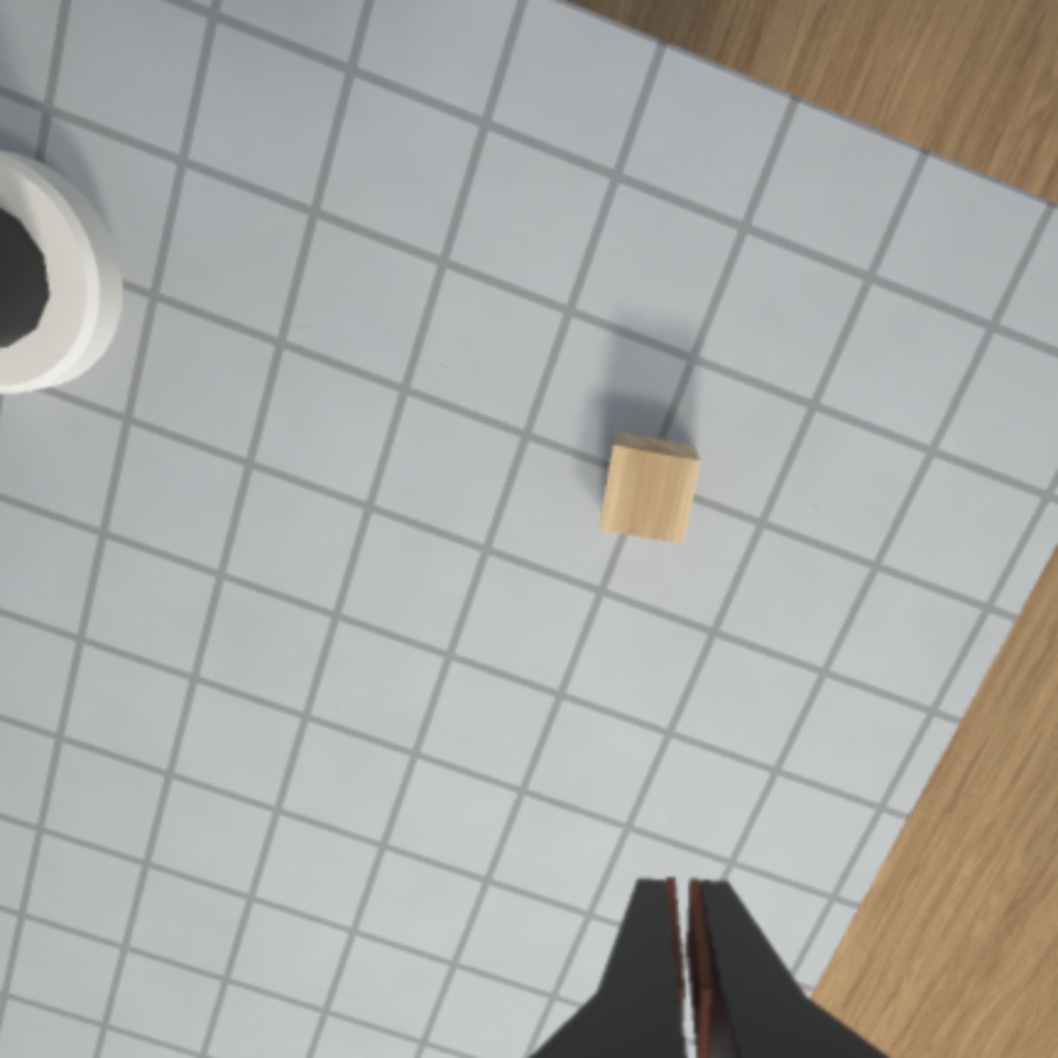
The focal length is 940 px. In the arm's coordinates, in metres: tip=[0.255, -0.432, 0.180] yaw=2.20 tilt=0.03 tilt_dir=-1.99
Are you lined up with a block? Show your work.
Block: pixel (650, 488)
Spot straight below the gripper: (649, 502)
Error right in the picture: about 0.000 m
Error up in the picture: about 0.005 m
Picture right, in the arm's axes = (cos(yaw), sin(yaw)) = (cos(2.20), sin(2.20)) = (-0.589, 0.808)
Picture up, in the arm's axes = (-sin(yaw), cos(yaw)) = (-0.808, -0.589)
Move = error right * picture right + error up * picture up = 0.000 * (-0.589, 0.808) + 0.005 * (-0.808, -0.589) = (-0.004, -0.003) m
Goal = tip + move = (0.255, -0.432) + (-0.004, -0.003) = (0.251, -0.435) m
Distance to move = sqrt((-0.004)^2 + (-0.003)^2) = 0.005 m
Lined up (within 0.02 m)? 0.005 < 0.02, so yes
